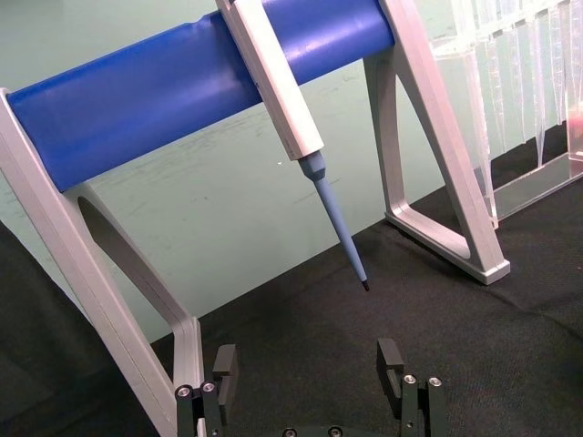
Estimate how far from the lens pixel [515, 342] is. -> The depth is 245 mm.
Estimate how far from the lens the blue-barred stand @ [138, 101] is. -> The depth is 233 mm.
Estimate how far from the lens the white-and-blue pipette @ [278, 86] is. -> The depth is 220 mm.
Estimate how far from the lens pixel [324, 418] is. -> The depth is 252 mm.
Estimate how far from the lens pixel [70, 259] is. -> The depth is 228 mm.
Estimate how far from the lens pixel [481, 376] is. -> The depth is 234 mm.
